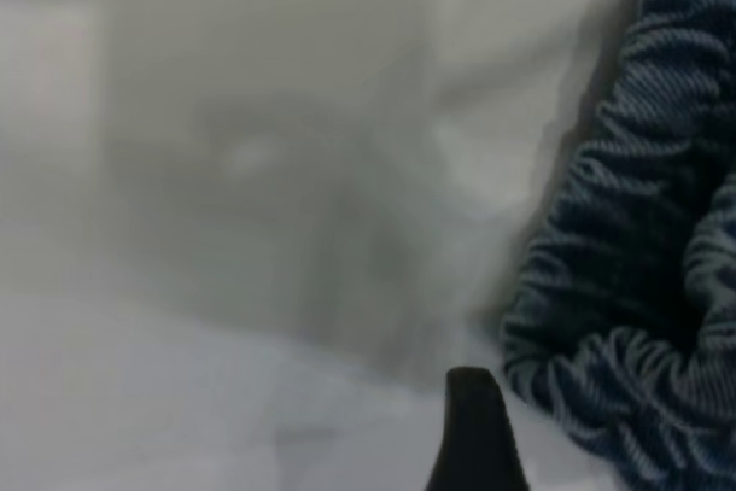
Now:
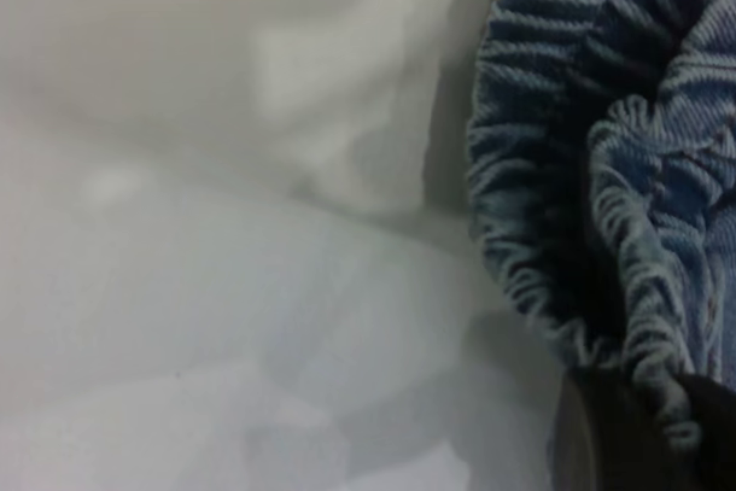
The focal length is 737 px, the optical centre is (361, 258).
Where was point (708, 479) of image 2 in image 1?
on the gripper
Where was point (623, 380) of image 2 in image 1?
on the gripper
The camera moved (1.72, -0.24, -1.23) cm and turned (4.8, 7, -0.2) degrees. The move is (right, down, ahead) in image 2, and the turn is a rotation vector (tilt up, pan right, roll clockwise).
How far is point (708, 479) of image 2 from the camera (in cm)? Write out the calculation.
Same point in image 1: it moves with the camera, so can't triangulate
Depth by eye ~ 9.7 cm
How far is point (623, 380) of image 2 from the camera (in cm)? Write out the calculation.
Same point in image 1: it moves with the camera, so can't triangulate
Depth by eye ~ 11.9 cm
